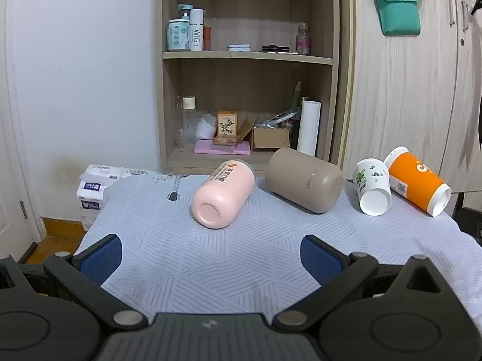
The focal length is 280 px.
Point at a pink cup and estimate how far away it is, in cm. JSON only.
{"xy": [223, 194], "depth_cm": 33.9}
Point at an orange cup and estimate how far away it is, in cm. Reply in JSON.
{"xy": [416, 181], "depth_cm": 38.3}
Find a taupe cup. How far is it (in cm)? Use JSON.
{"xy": [306, 181], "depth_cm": 36.9}
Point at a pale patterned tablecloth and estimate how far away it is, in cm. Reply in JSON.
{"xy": [205, 259], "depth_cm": 29.8}
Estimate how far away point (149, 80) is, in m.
1.060
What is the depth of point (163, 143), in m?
0.797
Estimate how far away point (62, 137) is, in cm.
118.8
